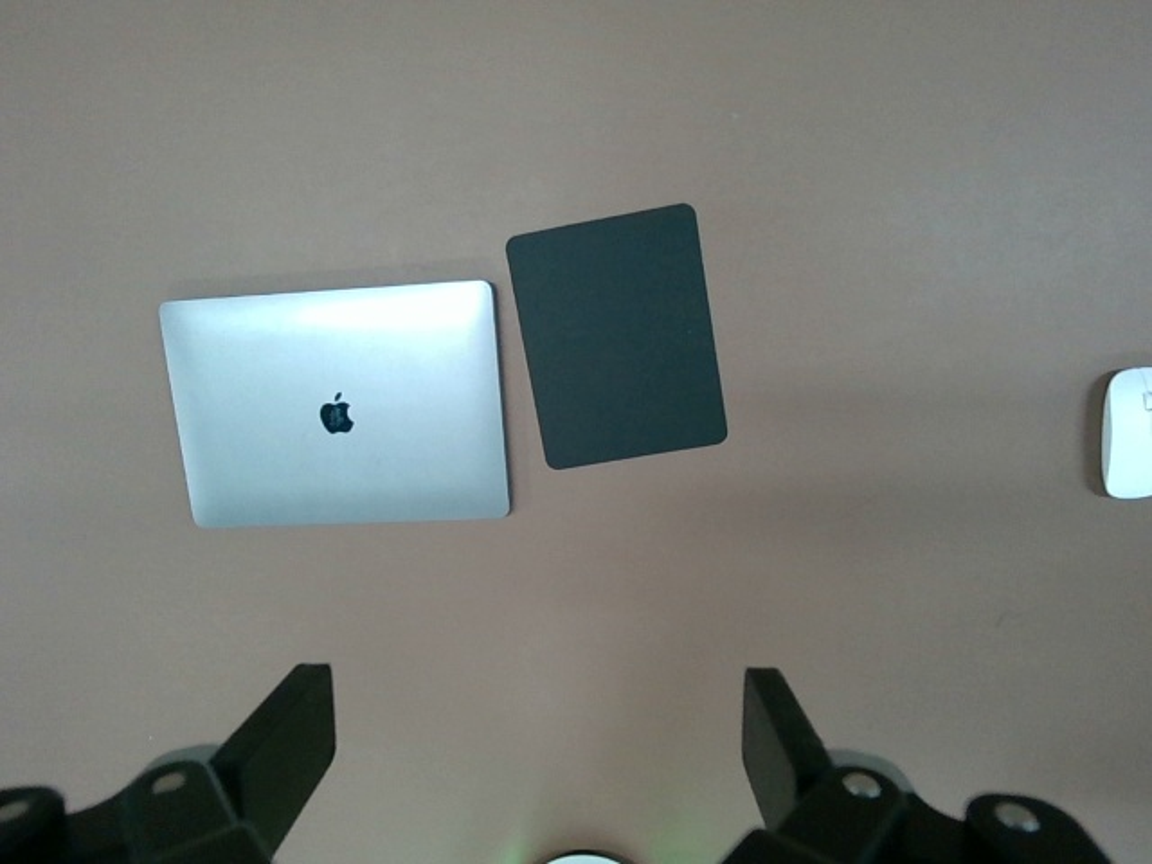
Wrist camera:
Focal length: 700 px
**Question:** From the camera's viewpoint, would 'go left of the white mouse' be a good hint for finding the silver laptop?
**Answer:** Yes

**Question:** Pulling a string tight with the silver laptop as the anchor and the white mouse as the far end, which way does it stretch in the image, left or right?
**Answer:** Right

